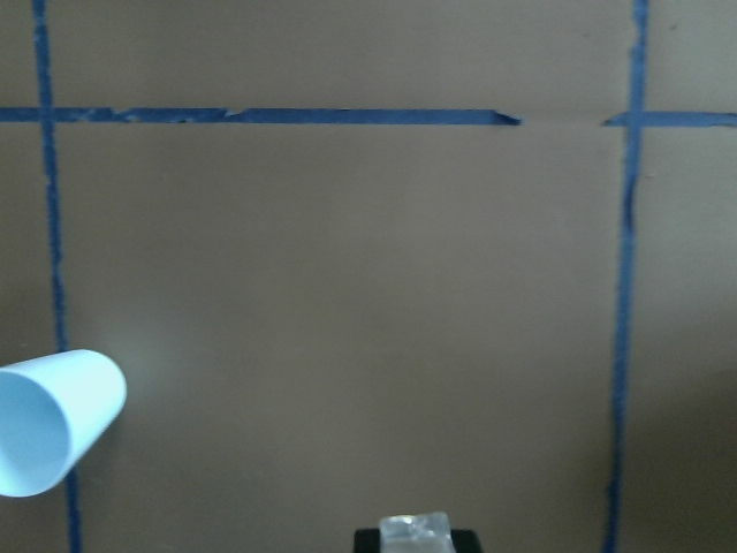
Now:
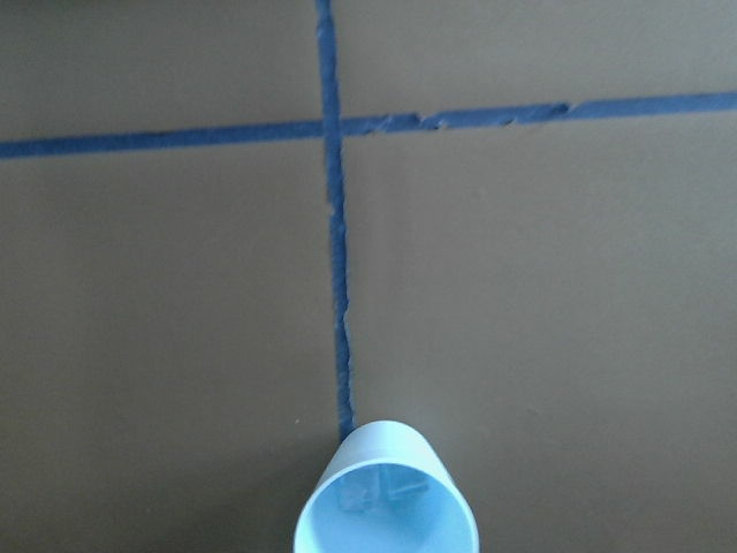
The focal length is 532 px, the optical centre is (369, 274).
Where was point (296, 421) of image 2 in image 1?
[21, 344]
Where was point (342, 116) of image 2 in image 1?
[54, 106]
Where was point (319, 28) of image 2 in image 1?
[35, 33]
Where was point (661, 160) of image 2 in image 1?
[305, 161]
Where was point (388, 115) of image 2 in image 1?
[91, 108]
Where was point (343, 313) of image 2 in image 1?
[57, 264]
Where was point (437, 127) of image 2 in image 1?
[128, 120]
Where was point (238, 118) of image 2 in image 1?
out of view
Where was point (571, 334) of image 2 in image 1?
[232, 294]
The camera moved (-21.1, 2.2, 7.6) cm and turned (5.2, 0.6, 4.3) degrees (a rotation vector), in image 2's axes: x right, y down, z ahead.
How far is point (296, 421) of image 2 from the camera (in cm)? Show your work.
Match in image 1: (21, 344)
Lens distortion: small
Corrected for the turn = (21, 344) rotated by (-5.2, -0.6, -4.3) degrees = (15, 421)
Shift in x = 15 − 296 = -281 px
Pixels from centre = 15 − 369 = -354 px
Depth = (focal length × move right − pixels from centre × move ahead) / shift = (532 × (-21.1) − (-354) × 7.6) / (-281) = (-11225.2 − (-2690.4)) / (-281) = -8534.8 / (-281) = 30.4 cm
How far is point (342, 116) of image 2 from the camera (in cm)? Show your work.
Match in image 1: (54, 106)
Lens distortion: small
Corrected for the turn = (54, 106) rotated by (-5.2, -0.6, -4.3) degrees = (44, 180)
Shift in x = 44 − 342 = -298 px
Pixels from centre = 44 − 369 = -325 px
Depth = (focal length × move right − pixels from centre × move ahead) / shift = (532 × (-21.1) − (-325) × 7.6) / (-298) = (-11225.2 − (-2470)) / (-298) = -8755.2 / (-298) = 29.4 cm
